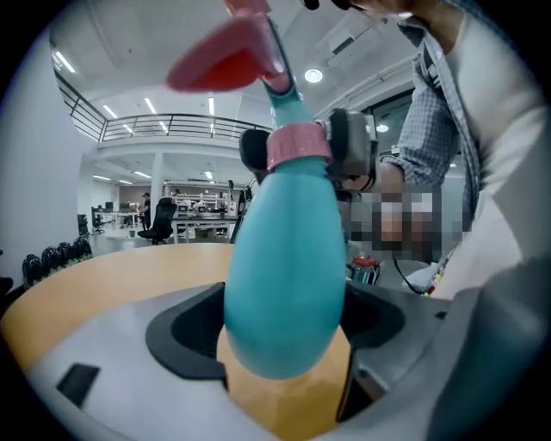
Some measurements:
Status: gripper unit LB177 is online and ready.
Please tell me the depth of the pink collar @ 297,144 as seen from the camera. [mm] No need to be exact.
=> 66 mm
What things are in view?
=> A spray bottle, a gripper, a round table, an office chair, desks, a railing, ceiling lights and a person in a checked shirt.
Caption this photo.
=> A spray bottle is held up in front of the camera in a bright, open workspace.
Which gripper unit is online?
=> The gripper unit online is LB177.
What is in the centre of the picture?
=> A teal spray bottle
